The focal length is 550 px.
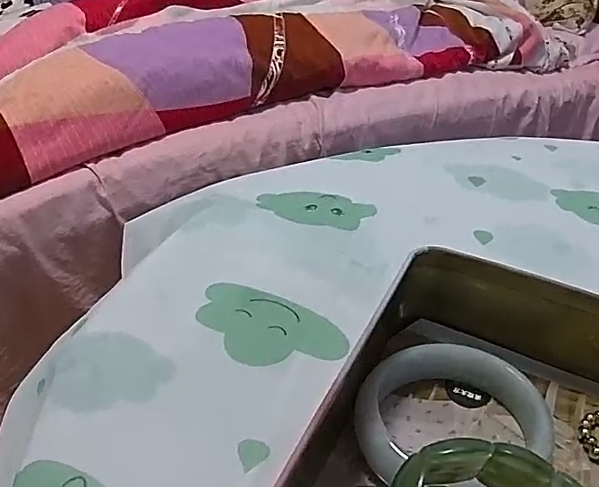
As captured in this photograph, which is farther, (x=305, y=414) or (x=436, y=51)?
(x=436, y=51)

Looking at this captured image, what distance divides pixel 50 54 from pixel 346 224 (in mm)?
711

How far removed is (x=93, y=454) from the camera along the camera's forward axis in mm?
174

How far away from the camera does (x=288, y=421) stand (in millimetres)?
190

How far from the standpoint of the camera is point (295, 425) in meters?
0.19

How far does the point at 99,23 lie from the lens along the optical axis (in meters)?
0.93

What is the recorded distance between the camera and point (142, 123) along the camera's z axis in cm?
76.0

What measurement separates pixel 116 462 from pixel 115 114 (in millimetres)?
656

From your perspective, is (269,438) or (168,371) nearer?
(269,438)

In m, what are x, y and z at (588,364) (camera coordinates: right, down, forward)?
(0.121, 0.048, 0.204)

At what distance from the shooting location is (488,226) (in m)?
0.31

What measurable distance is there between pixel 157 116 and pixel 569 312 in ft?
2.26

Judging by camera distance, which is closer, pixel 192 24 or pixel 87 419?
pixel 87 419

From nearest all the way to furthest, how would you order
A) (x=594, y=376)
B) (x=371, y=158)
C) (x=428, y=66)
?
(x=594, y=376), (x=371, y=158), (x=428, y=66)

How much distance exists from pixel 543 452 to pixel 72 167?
700 millimetres

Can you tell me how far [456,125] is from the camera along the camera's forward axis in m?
1.03

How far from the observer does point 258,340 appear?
225 mm

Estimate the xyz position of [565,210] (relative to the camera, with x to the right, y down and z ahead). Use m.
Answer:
(0.167, -0.026, 0.324)

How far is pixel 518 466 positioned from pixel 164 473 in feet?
0.38

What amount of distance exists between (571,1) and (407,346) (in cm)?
164.2

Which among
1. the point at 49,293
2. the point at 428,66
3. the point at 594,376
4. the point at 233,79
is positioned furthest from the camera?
the point at 428,66

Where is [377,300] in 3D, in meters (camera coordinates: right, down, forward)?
(0.036, 0.026, 0.250)

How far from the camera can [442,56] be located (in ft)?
3.60
